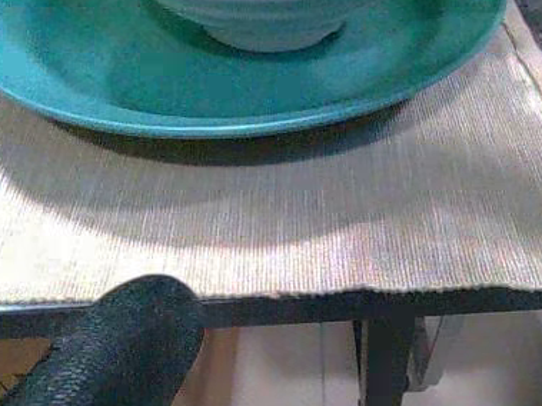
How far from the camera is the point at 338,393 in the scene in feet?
2.628

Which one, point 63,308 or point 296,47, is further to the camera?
point 296,47

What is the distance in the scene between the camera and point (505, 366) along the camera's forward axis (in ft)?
2.617

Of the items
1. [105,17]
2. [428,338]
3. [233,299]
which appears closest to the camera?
[233,299]

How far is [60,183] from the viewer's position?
0.673ft

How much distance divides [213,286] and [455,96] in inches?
4.74

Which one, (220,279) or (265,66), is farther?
(265,66)

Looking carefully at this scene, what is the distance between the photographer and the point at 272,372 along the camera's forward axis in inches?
32.83

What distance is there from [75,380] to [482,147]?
0.562ft

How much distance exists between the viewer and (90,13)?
0.262 meters

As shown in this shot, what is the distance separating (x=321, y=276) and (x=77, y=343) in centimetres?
10.6

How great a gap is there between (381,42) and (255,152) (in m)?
0.073

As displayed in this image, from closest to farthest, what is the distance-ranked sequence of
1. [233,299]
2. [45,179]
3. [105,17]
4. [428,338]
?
[233,299] < [45,179] < [105,17] < [428,338]

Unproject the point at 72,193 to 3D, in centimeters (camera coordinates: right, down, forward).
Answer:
(-6.6, -0.2, 20.2)

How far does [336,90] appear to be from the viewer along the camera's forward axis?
22.2 cm

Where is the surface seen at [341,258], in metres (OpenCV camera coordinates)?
(0.021, 0.017, 0.175)

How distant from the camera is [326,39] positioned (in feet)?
0.800

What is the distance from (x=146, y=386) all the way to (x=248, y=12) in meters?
0.148

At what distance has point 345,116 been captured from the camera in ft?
0.578

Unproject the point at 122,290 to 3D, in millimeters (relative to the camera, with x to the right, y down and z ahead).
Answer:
(-22, 13, 89)

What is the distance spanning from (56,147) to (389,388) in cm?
20.4

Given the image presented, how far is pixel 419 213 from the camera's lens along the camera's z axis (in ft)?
0.603

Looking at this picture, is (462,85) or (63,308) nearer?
(63,308)
